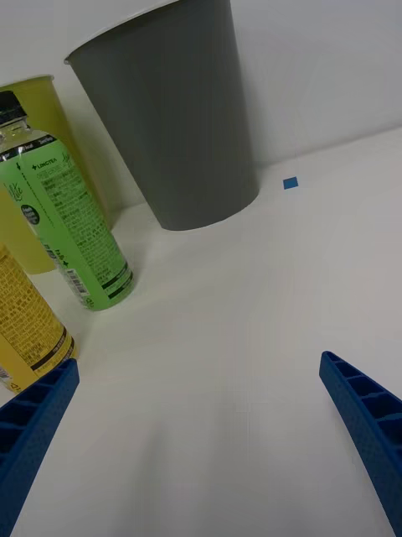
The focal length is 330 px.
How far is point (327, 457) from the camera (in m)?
0.158
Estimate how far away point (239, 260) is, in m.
0.335
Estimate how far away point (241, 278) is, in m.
0.307
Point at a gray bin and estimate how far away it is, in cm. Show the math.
Pixel: (168, 125)
Edges: (138, 15), (248, 205)
Apparent span = √((248 - 138)² + (205 - 15)²) = 220 px
Actual span ≈ 23.7 cm
Depth = focal length · actual span / apparent span = 330 · 23.7 / 220 = 35.5 cm
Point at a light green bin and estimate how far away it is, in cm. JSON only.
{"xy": [40, 101], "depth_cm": 40.7}
